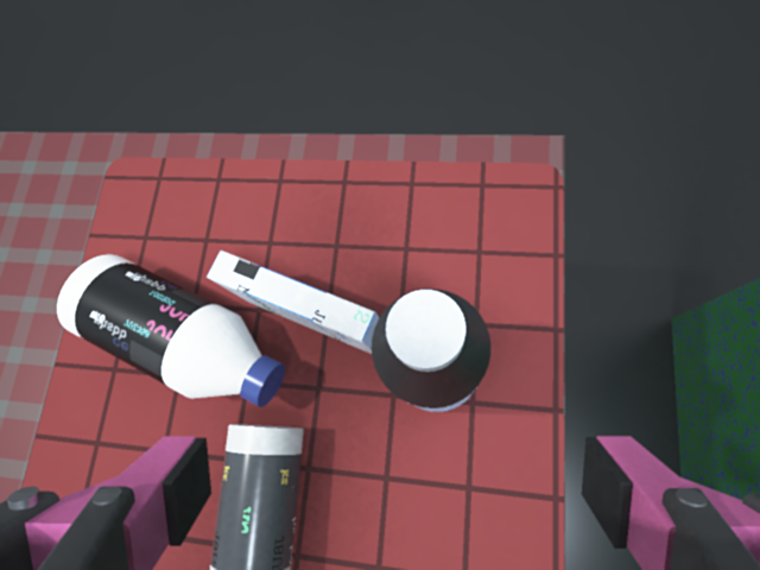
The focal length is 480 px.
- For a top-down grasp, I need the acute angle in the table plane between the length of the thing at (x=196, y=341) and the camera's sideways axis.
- ~26°
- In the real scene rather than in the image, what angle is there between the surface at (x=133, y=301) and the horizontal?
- ~18°
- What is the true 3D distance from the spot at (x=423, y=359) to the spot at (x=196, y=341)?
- ~16.9 cm
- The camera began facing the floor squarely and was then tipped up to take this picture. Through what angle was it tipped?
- ~18°
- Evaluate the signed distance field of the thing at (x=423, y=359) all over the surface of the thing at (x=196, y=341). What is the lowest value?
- ~6.9 cm
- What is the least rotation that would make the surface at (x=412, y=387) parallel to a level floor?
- ~63°
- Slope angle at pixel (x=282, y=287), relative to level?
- ~0°
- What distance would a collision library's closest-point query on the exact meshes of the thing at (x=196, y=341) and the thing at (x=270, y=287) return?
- ~1.2 cm
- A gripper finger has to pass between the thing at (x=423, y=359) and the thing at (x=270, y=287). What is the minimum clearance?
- ~1.1 cm
